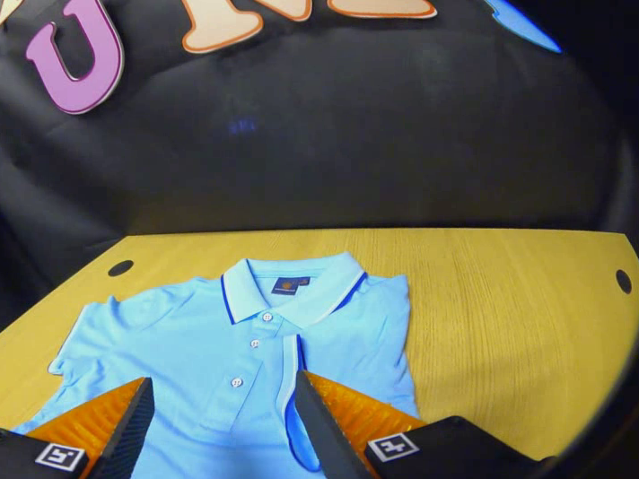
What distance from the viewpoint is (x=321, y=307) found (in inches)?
11.28

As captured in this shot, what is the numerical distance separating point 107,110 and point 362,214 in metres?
0.474

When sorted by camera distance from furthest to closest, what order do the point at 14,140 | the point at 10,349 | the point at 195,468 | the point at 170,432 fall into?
the point at 14,140 > the point at 10,349 > the point at 170,432 > the point at 195,468

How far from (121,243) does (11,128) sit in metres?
0.472

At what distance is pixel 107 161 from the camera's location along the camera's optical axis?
41.0 cm

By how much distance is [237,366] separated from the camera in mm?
219

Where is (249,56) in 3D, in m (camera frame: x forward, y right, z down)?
(0.309, -0.066, -0.286)

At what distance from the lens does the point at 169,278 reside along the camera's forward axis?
377mm

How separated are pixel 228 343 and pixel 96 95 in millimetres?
500

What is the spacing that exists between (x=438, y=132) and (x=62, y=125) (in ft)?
2.157

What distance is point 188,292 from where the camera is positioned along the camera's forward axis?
33.9 centimetres

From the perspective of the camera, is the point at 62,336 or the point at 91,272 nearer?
the point at 62,336

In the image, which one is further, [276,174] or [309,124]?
[276,174]

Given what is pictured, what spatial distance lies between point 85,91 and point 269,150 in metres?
0.361

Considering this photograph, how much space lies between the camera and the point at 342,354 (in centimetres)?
22.0

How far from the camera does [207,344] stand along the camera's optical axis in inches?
9.94

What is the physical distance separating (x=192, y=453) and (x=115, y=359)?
0.164 meters

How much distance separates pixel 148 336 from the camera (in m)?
0.262

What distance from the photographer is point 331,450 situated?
81 mm

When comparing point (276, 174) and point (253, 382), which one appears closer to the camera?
point (253, 382)

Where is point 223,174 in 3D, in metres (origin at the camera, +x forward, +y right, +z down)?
(0.428, -0.146, -0.120)

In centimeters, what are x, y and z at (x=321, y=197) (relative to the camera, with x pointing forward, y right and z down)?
(43.3, 0.6, -7.1)

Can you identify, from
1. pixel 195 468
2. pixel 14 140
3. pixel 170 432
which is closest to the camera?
pixel 195 468
